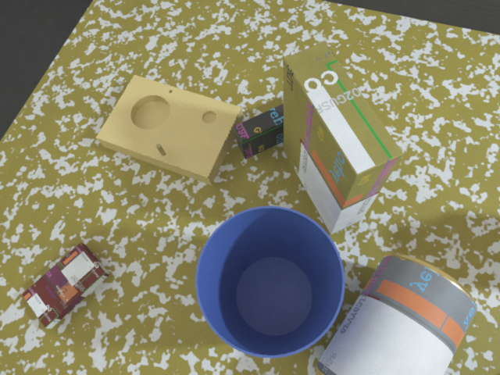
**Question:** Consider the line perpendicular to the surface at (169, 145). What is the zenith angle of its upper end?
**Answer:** about 0°

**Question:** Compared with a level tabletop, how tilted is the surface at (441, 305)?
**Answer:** about 11°

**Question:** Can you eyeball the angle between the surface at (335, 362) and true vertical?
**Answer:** about 36°

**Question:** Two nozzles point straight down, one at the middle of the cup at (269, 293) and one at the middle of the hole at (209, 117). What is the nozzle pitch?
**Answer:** about 0.187 metres

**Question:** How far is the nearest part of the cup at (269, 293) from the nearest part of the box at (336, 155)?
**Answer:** about 0.030 metres

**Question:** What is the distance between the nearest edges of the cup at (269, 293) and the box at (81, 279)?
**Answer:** about 0.117 metres

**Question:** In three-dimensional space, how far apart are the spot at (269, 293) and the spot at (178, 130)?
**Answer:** about 0.186 metres

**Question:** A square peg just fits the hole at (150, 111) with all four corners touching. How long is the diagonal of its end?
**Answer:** about 0.043 metres

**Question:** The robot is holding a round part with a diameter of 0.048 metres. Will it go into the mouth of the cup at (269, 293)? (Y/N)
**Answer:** Y

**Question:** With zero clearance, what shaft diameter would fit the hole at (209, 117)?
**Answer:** about 0.015 metres

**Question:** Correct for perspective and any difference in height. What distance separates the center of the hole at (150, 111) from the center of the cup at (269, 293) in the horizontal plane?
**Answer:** about 0.225 metres

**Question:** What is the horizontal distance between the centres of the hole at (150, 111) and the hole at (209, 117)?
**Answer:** about 0.065 metres

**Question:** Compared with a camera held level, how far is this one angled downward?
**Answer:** about 68°

